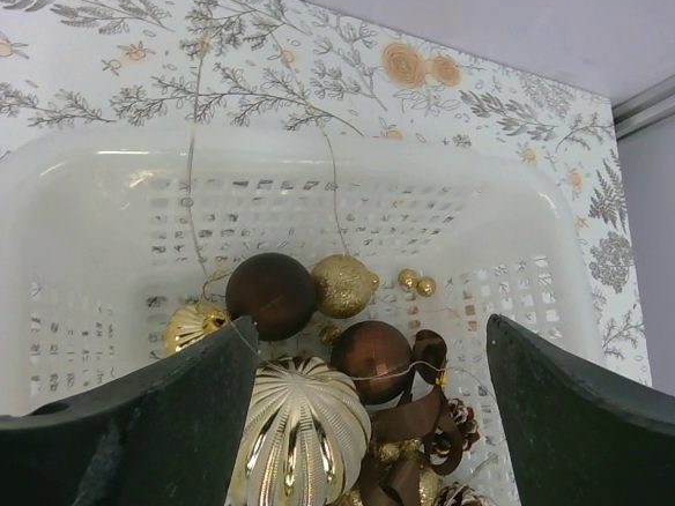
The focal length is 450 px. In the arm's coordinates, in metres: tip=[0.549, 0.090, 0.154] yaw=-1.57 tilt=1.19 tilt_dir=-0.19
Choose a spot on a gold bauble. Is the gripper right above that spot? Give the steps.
Gold bauble: pixel (342, 280)
Where the gripper would land: (299, 352)
Offset right in the picture: about 0.027 m
Offset up in the picture: about 0.043 m
Picture right, in the arm's axes = (cos(yaw), sin(yaw)) = (cos(-1.57), sin(-1.57)) = (0.001, -1.000)
Picture up, in the arm's axes = (-sin(yaw), cos(yaw)) = (1.000, 0.001)
Move = offset right * picture right + offset up * picture up = 0.027 * (0.001, -1.000) + 0.043 * (1.000, 0.001) = (0.043, -0.027) m
New position = tip + move = (0.549, 0.090) + (0.043, -0.027) = (0.592, 0.063) m
Length of the move = sqrt(0.043^2 + (-0.027)^2) = 0.051 m
Lined up (within 0.02 m)? 0.051 >= 0.02, so no
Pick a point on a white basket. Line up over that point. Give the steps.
White basket: pixel (101, 262)
Where the gripper would land: (299, 352)
Offset right in the picture: about -0.091 m
Offset up in the picture: about 0.036 m
Picture right, in the arm's axes = (cos(yaw), sin(yaw)) = (cos(-1.57), sin(-1.57)) = (0.001, -1.000)
Picture up, in the arm's axes = (-sin(yaw), cos(yaw)) = (1.000, 0.001)
Move = offset right * picture right + offset up * picture up = -0.091 * (0.001, -1.000) + 0.036 * (1.000, 0.001) = (0.036, 0.091) m
New position = tip + move = (0.549, 0.090) + (0.036, 0.091) = (0.585, 0.181) m
Length of the move = sqrt(0.036^2 + 0.091^2) = 0.098 m
Already lined up (within 0.02 m)? 0.098 >= 0.02, so no
